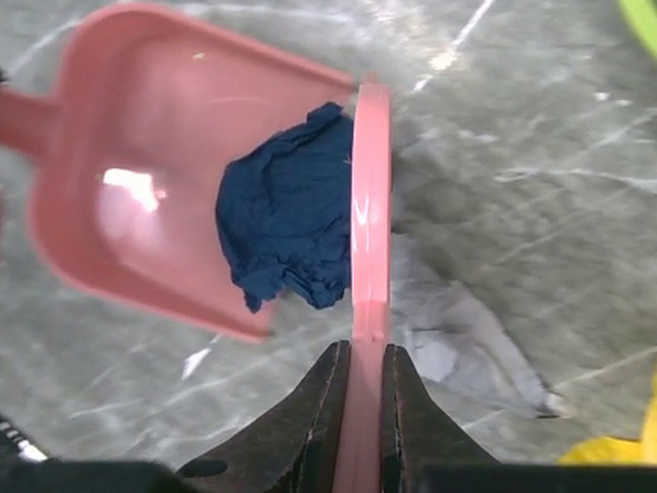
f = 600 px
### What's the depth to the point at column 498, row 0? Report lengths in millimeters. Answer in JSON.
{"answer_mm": 279}

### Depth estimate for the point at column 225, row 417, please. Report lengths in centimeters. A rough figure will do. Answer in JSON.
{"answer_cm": 34}

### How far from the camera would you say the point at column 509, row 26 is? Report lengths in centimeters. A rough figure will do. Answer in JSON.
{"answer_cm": 28}

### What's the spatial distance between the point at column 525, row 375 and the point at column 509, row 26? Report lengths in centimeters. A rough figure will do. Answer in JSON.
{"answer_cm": 17}

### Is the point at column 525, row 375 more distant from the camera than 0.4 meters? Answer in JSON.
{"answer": false}

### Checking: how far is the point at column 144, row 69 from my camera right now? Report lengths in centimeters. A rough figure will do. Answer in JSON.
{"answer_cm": 32}

